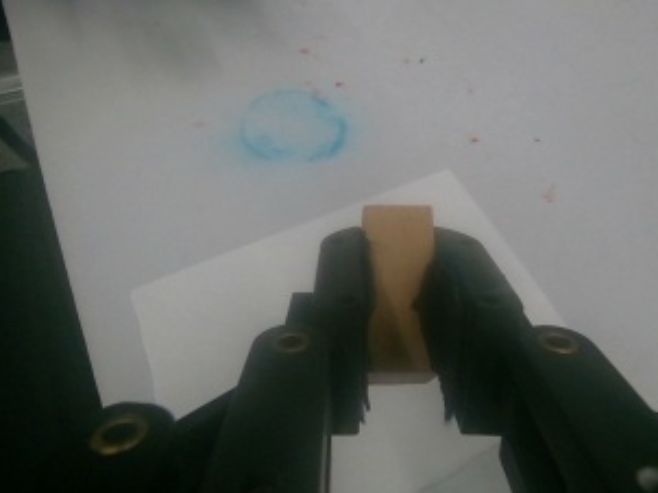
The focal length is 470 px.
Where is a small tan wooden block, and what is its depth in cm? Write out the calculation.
Pixel: (395, 225)
Opposite edges: (398, 206), (398, 382)
Size in pixels = 382 − 206 = 176 px
Actual size ≈ 3.8 cm
Distance = focal length × actual size / size in pixels = 470 × 3.8 / 176 = 10.1 cm
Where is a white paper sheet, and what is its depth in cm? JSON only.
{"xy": [208, 308], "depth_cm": 17.3}
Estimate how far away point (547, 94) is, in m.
0.246
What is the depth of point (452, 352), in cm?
8.4
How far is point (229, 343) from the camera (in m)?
0.168
